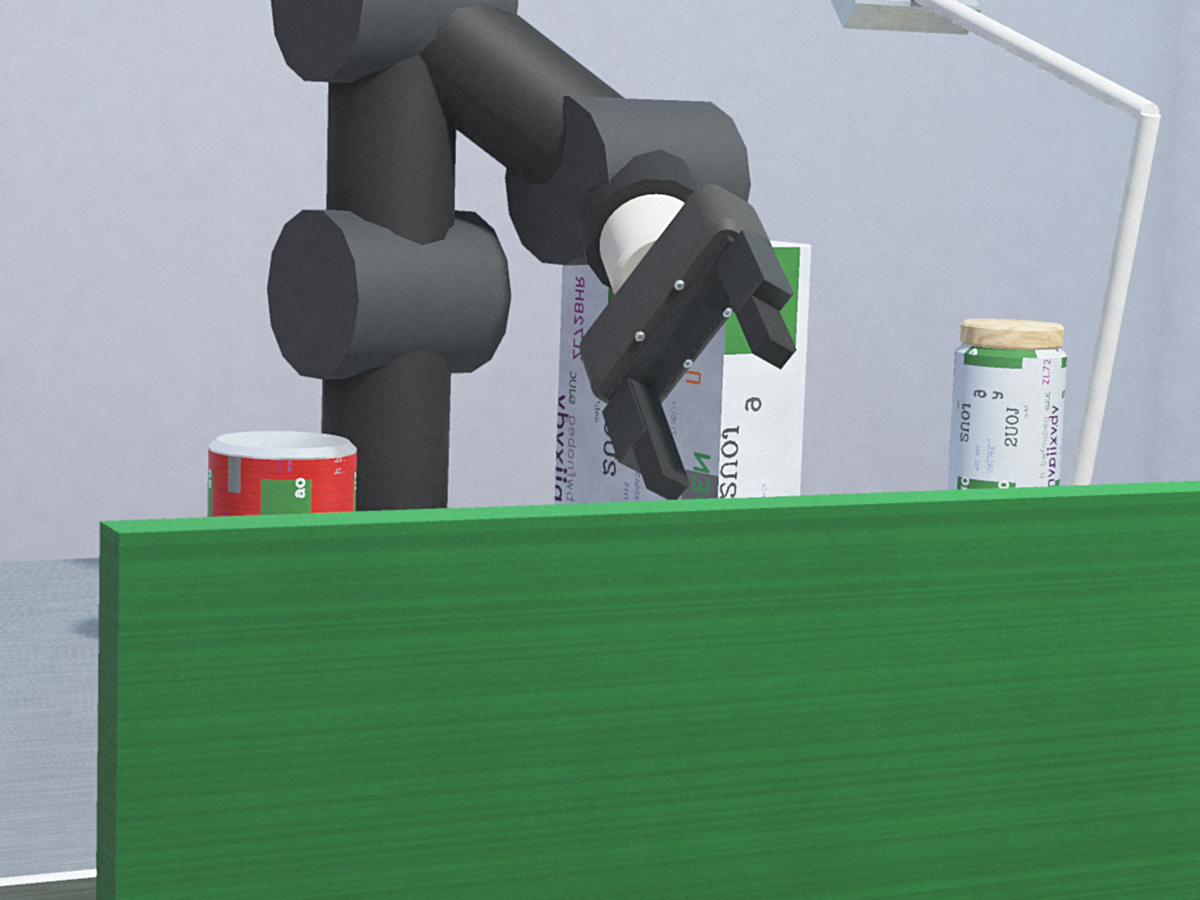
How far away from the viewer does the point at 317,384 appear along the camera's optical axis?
412.7cm

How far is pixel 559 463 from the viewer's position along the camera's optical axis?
1642 mm

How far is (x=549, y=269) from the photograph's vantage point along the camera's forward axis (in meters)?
4.316

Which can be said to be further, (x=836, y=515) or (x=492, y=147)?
(x=492, y=147)

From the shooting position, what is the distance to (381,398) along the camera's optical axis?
142.8cm

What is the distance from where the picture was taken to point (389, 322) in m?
1.405

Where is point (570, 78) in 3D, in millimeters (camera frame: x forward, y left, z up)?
(1422, 16, 202)

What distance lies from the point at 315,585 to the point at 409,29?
2.417 ft

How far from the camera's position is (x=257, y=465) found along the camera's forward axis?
50.40 inches

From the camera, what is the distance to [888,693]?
788mm

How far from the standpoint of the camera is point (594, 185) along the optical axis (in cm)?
139.9

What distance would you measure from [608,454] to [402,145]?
0.908ft

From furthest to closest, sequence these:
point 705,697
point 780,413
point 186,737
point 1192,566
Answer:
point 780,413 > point 1192,566 > point 705,697 > point 186,737

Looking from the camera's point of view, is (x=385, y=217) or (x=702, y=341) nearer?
(x=702, y=341)

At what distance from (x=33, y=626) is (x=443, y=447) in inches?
9.61

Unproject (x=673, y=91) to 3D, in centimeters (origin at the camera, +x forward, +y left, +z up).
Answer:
(439.5, -12.3, 60.2)

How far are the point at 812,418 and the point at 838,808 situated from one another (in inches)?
151.99
